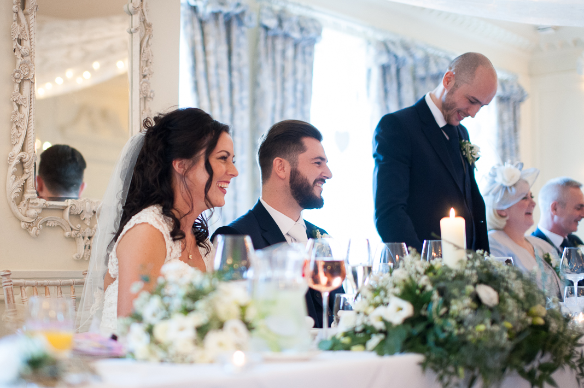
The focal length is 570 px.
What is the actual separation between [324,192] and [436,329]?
4442mm

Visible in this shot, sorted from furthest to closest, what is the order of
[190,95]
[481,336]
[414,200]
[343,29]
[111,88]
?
[343,29] → [190,95] → [111,88] → [414,200] → [481,336]

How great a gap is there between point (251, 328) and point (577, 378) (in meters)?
0.81

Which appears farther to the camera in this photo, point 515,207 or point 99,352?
point 515,207

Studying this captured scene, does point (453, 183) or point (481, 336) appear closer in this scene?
point (481, 336)

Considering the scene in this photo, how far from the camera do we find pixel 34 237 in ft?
9.93

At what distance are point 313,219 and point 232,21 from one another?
77.9 inches

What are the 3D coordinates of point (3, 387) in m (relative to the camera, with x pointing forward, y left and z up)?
(0.74, 0.37, -0.25)

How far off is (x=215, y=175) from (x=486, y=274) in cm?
124

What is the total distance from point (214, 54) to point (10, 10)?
1682 millimetres

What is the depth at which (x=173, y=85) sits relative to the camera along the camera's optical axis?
3.63m

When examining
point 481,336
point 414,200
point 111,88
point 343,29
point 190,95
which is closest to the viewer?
point 481,336

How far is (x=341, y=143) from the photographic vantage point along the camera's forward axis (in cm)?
564

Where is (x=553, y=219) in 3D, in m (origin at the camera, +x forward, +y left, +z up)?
(4.47, -2.05, -0.20)

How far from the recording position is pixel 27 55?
3013 millimetres

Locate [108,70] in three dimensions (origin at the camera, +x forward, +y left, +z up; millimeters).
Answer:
(3372, 1083, 731)

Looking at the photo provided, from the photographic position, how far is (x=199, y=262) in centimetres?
226

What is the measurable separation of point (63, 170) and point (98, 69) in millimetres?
648

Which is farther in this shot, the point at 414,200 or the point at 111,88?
the point at 111,88

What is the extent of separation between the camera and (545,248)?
4.13 metres

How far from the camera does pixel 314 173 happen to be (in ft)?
9.23

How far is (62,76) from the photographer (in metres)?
3.18

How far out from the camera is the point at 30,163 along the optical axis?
2.99 m
